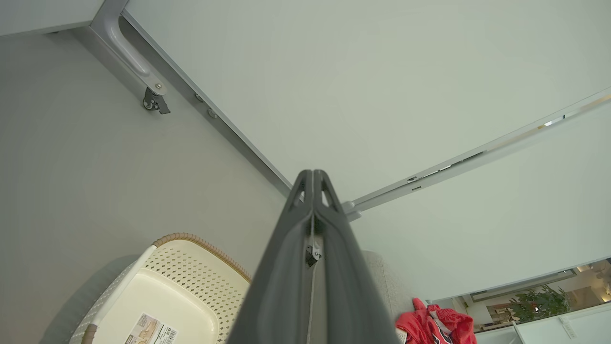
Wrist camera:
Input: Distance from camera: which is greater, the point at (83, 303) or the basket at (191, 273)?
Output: basket at (191, 273)
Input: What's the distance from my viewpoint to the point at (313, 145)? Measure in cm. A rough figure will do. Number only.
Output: 80
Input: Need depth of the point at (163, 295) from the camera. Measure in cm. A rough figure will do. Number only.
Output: 46
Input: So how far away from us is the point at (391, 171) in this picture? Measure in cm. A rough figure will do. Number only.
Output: 85
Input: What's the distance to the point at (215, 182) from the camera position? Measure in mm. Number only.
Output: 710
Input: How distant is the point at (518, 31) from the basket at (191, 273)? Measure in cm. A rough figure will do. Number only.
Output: 95
